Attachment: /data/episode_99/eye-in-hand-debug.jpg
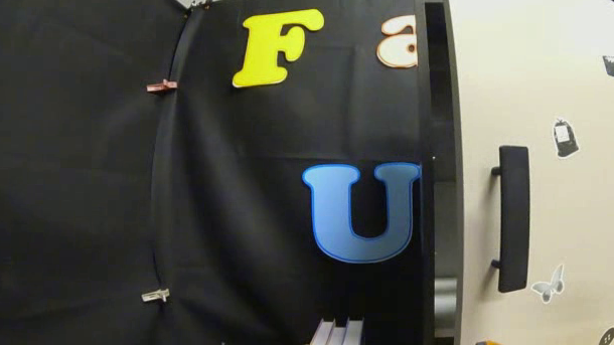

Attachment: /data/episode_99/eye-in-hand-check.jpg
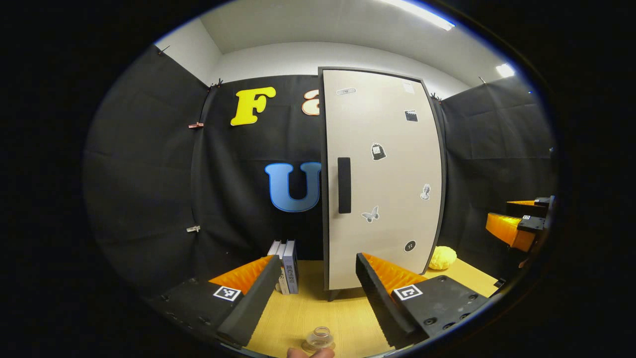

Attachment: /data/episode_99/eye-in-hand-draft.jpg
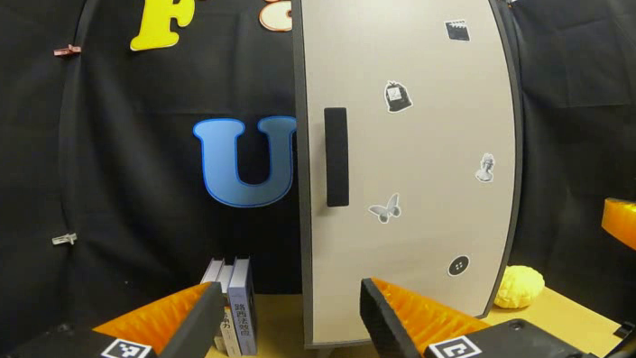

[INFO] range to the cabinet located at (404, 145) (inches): 16.4
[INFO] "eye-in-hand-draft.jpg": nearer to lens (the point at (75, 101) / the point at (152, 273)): point at (75, 101)
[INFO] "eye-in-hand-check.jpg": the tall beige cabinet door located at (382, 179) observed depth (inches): 16.0
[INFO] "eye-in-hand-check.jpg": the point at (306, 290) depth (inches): 21.6
